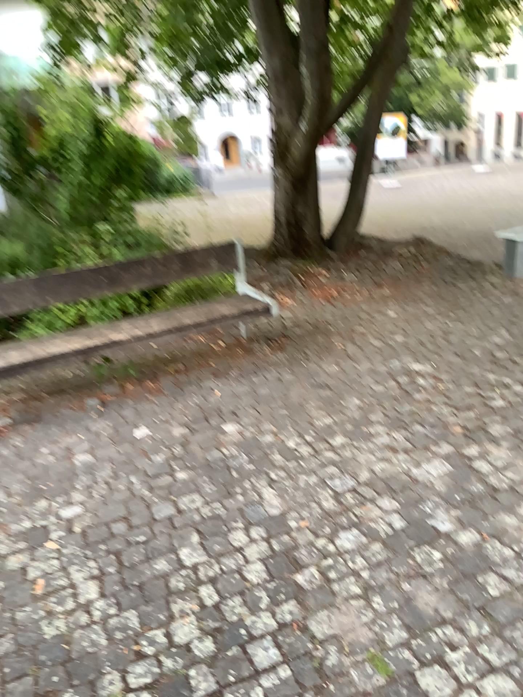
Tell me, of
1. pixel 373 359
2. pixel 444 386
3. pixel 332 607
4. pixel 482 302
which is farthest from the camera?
pixel 482 302

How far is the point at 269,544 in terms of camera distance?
2158 mm

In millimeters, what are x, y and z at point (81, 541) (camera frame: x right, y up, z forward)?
(-703, -760, 2256)

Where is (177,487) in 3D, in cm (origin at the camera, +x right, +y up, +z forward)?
(-38, -62, 255)

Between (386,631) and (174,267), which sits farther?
(174,267)

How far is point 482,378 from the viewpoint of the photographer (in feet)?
11.0

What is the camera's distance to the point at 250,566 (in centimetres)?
206

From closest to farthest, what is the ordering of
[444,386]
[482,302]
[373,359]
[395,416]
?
1. [395,416]
2. [444,386]
3. [373,359]
4. [482,302]

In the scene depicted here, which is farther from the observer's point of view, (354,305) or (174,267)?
(354,305)

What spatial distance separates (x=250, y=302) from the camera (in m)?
3.92

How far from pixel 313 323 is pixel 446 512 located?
2419 millimetres

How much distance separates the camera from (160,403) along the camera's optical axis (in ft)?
11.1

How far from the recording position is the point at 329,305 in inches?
196

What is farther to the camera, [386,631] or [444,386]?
[444,386]

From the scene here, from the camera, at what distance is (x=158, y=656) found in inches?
68.0

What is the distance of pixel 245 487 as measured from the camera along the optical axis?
8.24 feet

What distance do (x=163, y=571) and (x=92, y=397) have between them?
1.69m

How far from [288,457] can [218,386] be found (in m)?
0.97

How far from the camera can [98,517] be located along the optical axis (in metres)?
2.39

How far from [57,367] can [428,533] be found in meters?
2.78

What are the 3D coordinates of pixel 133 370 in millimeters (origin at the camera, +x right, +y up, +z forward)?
(-867, -160, 3898)

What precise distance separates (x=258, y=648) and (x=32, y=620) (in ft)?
2.50

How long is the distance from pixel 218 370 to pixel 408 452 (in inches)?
60.3
